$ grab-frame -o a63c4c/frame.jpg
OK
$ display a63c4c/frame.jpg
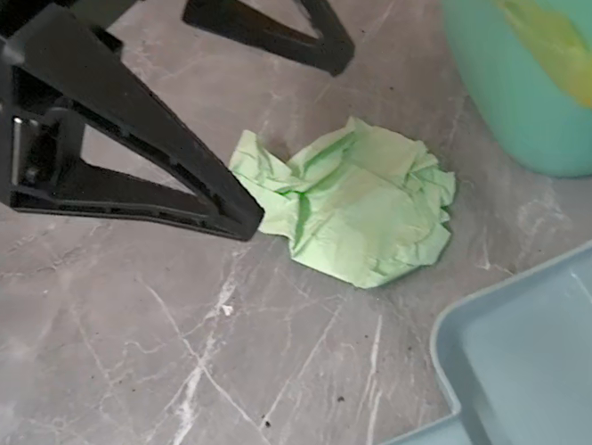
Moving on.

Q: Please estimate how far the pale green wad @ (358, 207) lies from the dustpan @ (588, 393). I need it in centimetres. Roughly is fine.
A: 15 centimeters
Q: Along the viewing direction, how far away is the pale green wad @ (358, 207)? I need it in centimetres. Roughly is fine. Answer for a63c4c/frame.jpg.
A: 36 centimeters
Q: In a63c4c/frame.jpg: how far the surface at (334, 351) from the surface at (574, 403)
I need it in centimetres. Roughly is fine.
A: 12 centimeters
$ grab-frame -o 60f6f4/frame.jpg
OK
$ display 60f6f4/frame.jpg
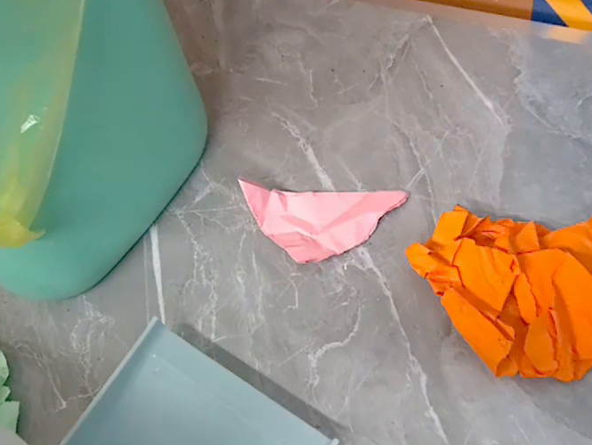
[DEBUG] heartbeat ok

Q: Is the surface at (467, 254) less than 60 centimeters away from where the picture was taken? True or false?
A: true
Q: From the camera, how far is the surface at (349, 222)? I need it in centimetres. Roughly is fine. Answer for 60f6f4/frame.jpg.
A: 37 centimeters
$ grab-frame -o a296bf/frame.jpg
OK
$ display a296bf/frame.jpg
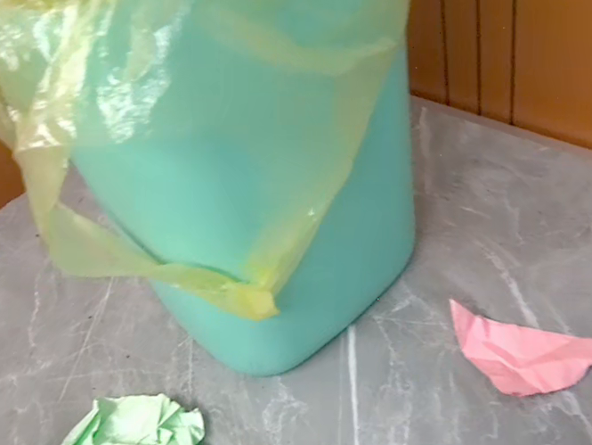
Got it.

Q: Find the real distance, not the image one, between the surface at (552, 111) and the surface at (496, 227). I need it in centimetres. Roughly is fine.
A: 14 centimeters
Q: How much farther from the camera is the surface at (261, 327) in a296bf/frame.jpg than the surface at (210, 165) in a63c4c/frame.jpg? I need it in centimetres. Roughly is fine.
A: 19 centimeters
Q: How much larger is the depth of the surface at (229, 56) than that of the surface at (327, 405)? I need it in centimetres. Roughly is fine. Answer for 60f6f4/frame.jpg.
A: 17 centimeters
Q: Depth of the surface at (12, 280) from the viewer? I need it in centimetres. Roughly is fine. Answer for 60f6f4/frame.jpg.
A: 37 centimeters
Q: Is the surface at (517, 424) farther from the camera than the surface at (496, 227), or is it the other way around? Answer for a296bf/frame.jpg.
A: the surface at (496, 227)
